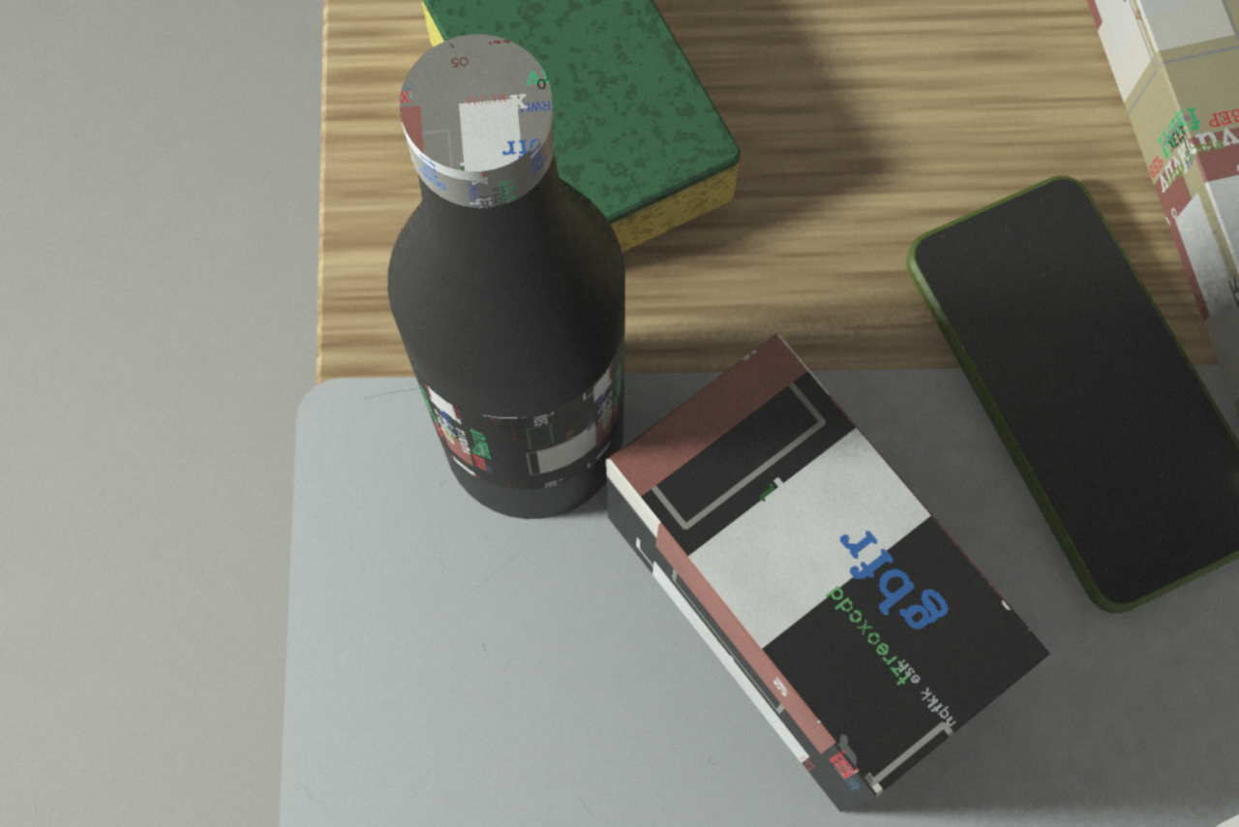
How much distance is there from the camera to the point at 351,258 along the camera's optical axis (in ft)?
1.83

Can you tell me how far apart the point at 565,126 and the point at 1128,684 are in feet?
0.84

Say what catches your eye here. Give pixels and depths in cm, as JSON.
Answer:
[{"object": "box", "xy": [815, 574], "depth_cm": 45.1}, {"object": "phone", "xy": [1086, 390], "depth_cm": 53.6}]

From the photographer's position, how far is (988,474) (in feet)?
1.76

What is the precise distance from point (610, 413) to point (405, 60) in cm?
18.4

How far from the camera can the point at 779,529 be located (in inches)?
17.91

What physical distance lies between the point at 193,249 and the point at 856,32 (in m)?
1.03

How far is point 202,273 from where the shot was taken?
1491 mm

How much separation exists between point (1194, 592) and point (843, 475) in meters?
0.14

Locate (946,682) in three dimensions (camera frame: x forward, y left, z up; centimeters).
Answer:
(44.3, -8.9, -7.3)

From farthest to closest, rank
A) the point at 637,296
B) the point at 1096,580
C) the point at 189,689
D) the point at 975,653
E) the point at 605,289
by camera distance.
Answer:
the point at 189,689 > the point at 637,296 > the point at 1096,580 > the point at 975,653 > the point at 605,289

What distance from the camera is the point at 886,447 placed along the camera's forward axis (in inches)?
21.20

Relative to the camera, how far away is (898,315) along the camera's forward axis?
1.813ft

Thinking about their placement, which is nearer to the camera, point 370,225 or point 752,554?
point 752,554

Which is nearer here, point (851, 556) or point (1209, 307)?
point (851, 556)

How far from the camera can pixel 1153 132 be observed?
556mm

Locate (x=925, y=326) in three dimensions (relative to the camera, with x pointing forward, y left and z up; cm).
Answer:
(55.1, -10.4, 2.9)

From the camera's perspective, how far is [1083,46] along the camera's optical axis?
583mm
